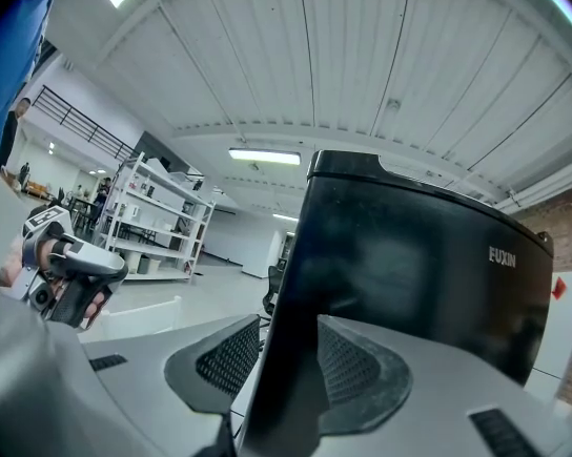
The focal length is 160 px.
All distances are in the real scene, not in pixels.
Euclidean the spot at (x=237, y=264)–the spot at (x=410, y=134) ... 5.45 m
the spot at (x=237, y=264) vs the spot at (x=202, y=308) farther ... The spot at (x=237, y=264)
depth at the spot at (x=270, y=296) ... 2.21 m
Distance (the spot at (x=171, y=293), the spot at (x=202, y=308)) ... 0.78 m
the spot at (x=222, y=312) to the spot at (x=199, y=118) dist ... 3.42 m
